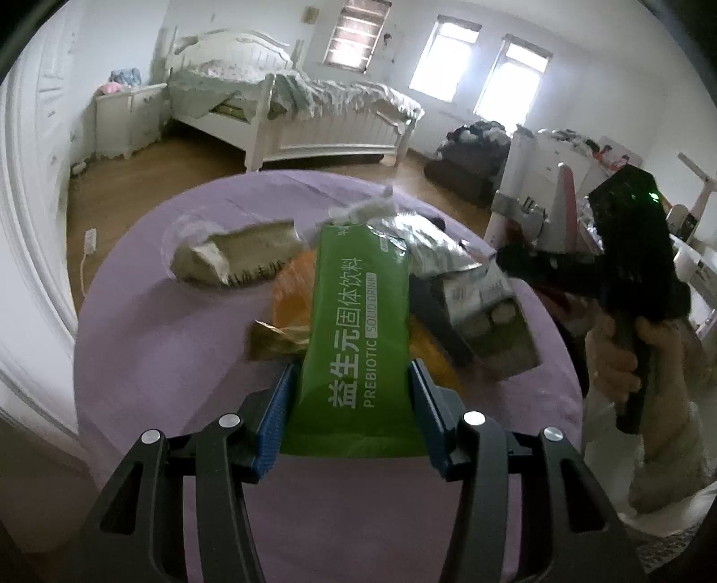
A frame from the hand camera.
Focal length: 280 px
<question>How much distance separates the camera from the spot at 363,298?
A. 83 millimeters
B. 52 millimeters
C. 134 millimeters</question>
<answer>C</answer>
<question>From the camera, how far is the spot at 360,380?
A. 110 millimeters
B. 208 millimeters</question>
<answer>A</answer>
<question>So how far away from us is the spot at 519,175 in this picture?
A. 730 millimeters
B. 386 millimeters
C. 204 millimeters
D. 107 millimeters</question>
<answer>A</answer>
<question>Guess how far the spot at 449,76 is from the lens.
A. 633 millimeters
B. 2598 millimeters
C. 1283 millimeters</question>
<answer>B</answer>
